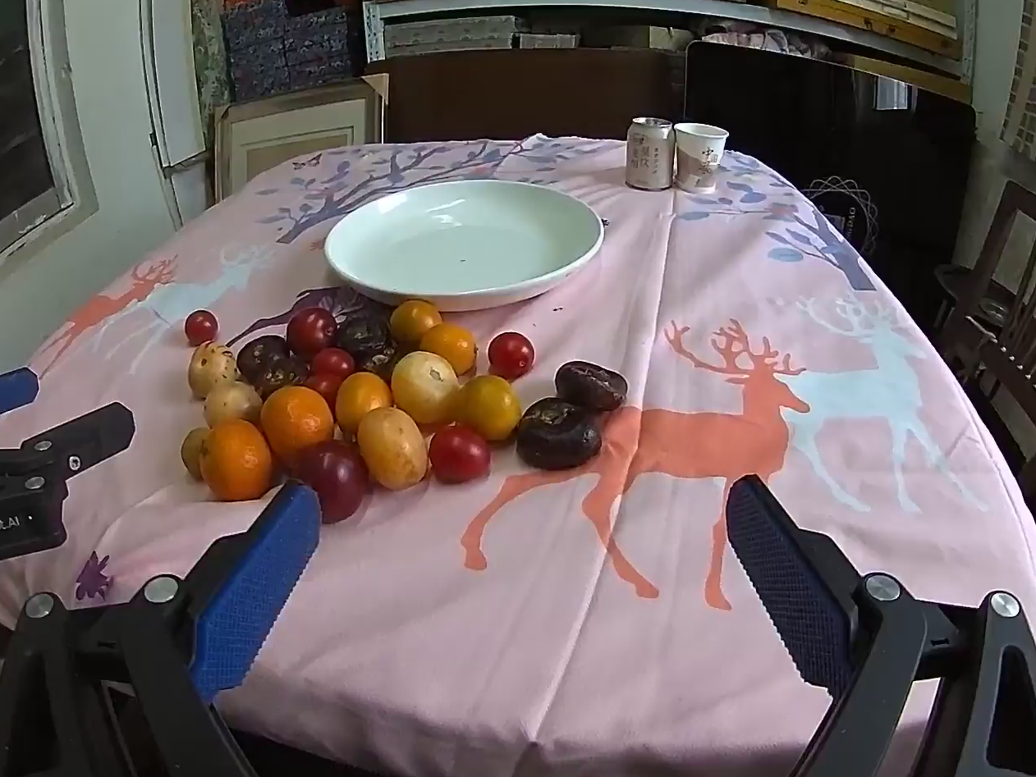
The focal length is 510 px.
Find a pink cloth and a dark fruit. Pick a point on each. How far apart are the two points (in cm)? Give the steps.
Pink cloth: at (630, 697), depth ≈ 15.2 cm
Dark fruit: at (556, 434), depth ≈ 26.1 cm
Offset across the image ≈ 8.8 cm
Depth offset = 26.1 - 15.2 = 10.9 cm
Total distance = √(offset across the image² + depth offset²) = √(8.8² + 10.9²) = 14.0 cm
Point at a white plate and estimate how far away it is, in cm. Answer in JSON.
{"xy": [461, 245], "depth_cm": 48.5}
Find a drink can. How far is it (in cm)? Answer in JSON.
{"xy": [648, 134], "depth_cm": 59.9}
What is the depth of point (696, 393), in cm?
31.1
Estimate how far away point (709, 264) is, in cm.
44.3
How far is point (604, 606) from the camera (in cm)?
19.0
